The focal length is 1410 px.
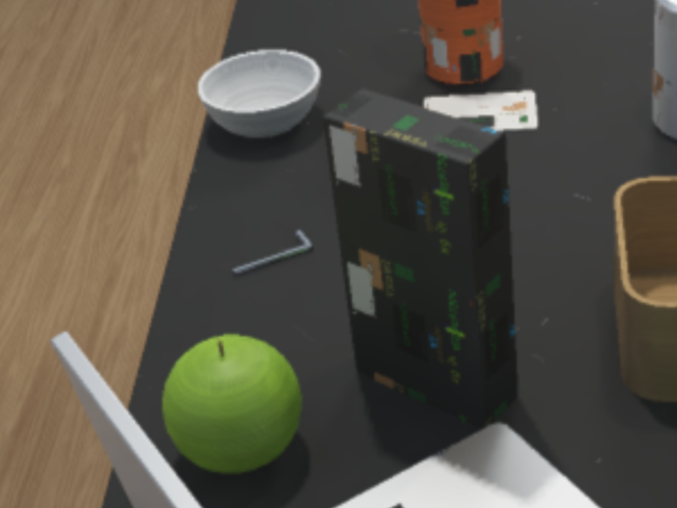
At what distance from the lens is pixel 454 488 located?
76.4cm

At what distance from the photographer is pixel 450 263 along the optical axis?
75.5cm

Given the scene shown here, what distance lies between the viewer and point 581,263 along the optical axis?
0.930 meters

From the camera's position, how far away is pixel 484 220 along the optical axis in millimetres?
737

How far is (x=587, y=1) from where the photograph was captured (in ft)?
4.024

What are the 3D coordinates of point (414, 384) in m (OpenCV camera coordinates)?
(0.044, 0.077, 0.835)

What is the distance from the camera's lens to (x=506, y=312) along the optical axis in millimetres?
789

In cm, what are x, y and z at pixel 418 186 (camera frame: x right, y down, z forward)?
(4.2, -3.5, 73.9)

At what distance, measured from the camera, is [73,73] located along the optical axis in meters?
2.553

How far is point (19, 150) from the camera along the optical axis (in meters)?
2.352

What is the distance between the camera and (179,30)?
2646mm
